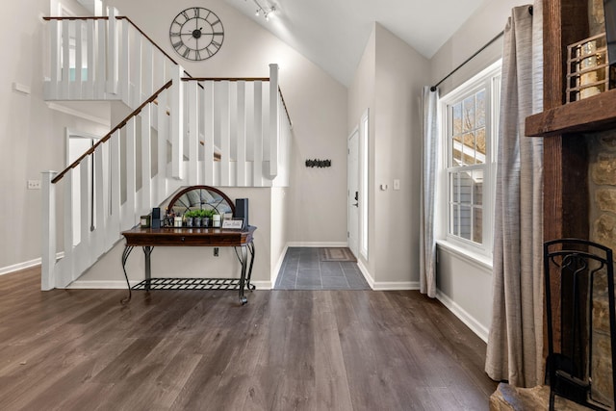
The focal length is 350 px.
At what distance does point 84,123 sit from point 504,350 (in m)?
6.60

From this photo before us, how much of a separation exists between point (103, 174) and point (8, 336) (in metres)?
1.76

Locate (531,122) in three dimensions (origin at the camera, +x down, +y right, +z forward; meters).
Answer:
(-0.37, 0.99, 1.55)

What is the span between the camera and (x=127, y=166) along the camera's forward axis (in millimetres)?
3816

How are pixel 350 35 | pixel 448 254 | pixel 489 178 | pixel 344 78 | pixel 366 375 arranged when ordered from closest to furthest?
1. pixel 366 375
2. pixel 489 178
3. pixel 448 254
4. pixel 350 35
5. pixel 344 78

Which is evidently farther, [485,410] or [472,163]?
[472,163]

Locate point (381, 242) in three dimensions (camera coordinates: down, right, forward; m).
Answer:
(0.40, 0.80, 3.79)

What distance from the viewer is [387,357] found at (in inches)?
89.7

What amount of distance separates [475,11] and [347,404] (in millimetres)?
2946

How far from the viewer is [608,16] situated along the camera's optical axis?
1.21 metres

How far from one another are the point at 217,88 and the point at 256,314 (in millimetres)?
2429

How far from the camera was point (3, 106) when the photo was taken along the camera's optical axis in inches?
176

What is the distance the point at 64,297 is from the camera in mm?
3473

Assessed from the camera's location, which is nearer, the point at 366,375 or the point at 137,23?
the point at 366,375

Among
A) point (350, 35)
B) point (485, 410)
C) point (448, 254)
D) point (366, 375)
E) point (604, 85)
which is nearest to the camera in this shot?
point (604, 85)

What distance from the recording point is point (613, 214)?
4.56ft

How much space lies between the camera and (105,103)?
6.02 m

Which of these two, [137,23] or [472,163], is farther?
[137,23]

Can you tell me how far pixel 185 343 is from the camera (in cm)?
249

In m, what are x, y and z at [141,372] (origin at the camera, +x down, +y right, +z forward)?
(1.00, -0.99, 2.08)

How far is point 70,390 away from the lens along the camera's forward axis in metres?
1.90

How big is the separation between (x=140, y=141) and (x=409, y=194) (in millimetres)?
3821

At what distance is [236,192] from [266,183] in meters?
0.35
